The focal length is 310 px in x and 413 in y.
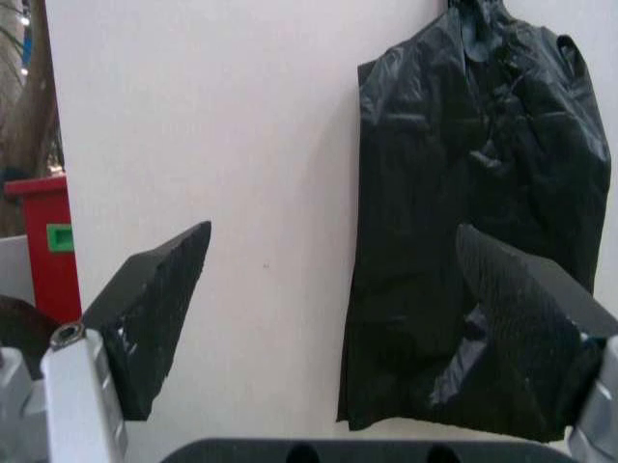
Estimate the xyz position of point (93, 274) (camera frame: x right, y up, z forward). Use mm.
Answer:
(-310, -44, 449)

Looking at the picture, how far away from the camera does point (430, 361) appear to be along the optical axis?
485mm

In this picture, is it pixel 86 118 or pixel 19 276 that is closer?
pixel 86 118

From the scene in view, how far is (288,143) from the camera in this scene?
449 mm

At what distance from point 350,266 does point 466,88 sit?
0.799ft

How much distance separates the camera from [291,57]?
0.43m

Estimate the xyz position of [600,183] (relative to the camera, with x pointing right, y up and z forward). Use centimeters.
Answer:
(35.7, 4.6, 38.1)

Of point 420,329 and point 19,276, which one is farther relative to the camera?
point 19,276

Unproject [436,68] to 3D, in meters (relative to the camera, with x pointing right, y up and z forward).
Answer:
(0.167, 0.160, 0.404)

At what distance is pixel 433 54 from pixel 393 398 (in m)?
0.37

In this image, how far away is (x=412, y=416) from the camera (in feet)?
1.60

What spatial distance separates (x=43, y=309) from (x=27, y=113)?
1.200ft

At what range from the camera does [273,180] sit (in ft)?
1.49

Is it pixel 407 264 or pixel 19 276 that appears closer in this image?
pixel 407 264

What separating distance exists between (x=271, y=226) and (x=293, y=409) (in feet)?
0.76

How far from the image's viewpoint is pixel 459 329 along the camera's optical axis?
47.5 cm

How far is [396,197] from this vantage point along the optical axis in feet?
1.32

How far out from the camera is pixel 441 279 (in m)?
0.45

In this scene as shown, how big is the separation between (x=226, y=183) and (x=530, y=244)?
43.4 centimetres

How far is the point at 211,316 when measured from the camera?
0.48m

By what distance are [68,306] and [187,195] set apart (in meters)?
0.34
